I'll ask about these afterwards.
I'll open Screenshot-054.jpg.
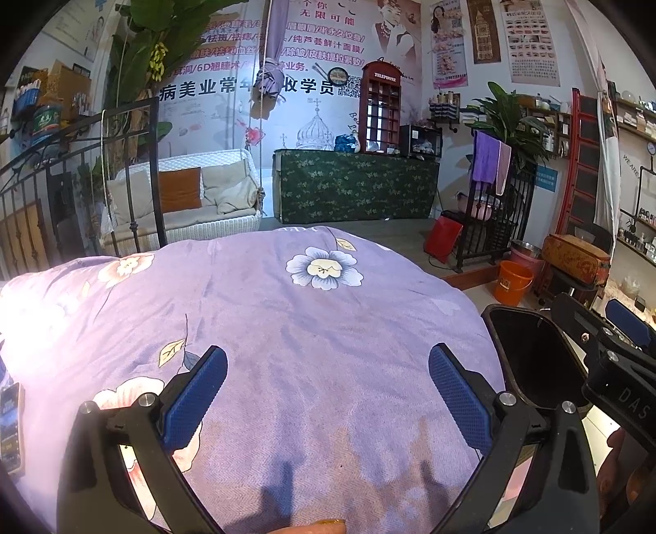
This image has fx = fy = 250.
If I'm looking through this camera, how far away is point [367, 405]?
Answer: 8.5 inches.
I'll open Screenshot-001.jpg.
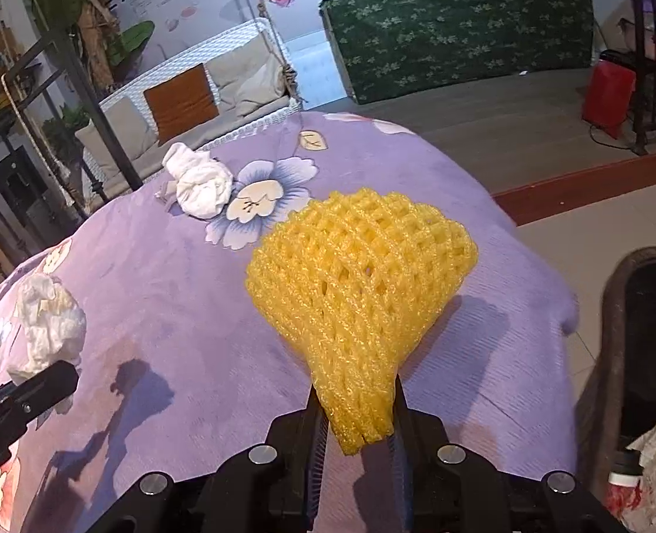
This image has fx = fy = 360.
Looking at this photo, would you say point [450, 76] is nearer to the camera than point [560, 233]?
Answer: No.
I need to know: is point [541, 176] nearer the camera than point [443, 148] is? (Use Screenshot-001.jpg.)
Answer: Yes.
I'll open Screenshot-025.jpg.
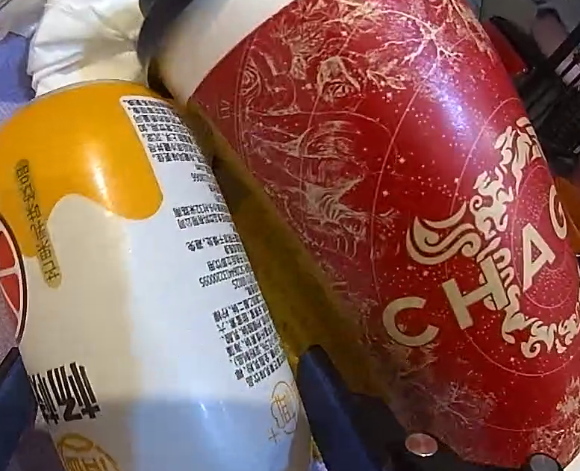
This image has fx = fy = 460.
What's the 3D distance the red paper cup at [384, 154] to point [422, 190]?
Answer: 0.4 inches.
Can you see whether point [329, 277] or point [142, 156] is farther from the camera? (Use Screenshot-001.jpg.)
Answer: Point [142, 156].
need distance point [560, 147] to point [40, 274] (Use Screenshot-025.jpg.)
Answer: 84.8 inches.
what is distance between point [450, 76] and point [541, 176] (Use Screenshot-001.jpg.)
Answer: 51.0 inches.
